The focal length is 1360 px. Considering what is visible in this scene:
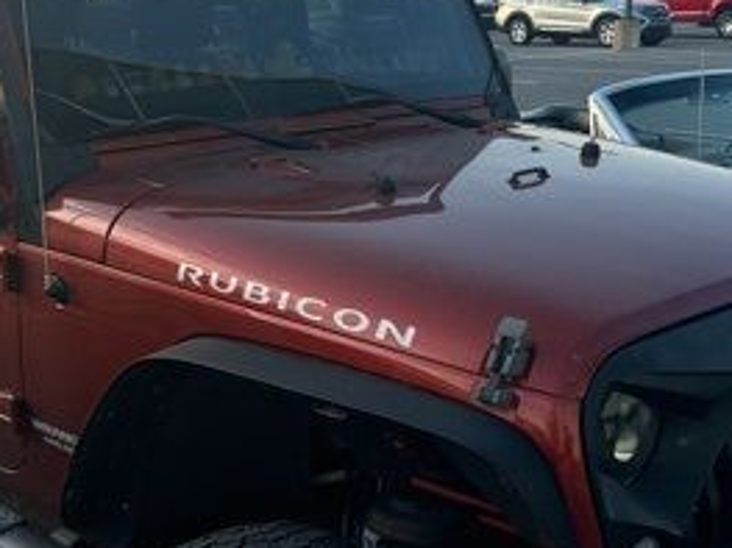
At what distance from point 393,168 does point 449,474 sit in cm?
96

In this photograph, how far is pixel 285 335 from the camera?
2473 mm

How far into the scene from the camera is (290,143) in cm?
327

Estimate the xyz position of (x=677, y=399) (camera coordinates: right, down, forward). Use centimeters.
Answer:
(52, 21, 228)

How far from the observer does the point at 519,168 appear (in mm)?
3168

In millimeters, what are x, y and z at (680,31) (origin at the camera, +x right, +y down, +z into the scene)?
(8106, -6262, 35353)

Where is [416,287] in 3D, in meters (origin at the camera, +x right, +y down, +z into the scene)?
(0.09, 0.02, 2.38)

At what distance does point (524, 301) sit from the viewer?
7.54 feet

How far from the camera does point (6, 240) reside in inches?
120

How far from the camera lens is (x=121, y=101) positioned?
10.4ft

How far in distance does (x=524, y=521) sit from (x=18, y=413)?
1.44 meters

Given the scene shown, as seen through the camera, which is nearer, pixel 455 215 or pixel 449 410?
pixel 449 410

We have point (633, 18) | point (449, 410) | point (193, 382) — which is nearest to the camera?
point (449, 410)

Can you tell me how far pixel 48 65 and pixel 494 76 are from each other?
58.0 inches

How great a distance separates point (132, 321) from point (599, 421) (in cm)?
103

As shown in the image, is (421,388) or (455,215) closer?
(421,388)

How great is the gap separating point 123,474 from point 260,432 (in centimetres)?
33

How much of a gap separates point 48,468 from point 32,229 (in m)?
0.56

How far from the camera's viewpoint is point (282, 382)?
239 cm

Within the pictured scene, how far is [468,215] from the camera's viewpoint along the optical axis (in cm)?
273

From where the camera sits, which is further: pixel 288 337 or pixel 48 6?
pixel 48 6

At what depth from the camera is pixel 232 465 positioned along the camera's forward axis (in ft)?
9.56

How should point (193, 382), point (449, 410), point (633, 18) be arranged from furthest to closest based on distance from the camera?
point (633, 18) > point (193, 382) > point (449, 410)
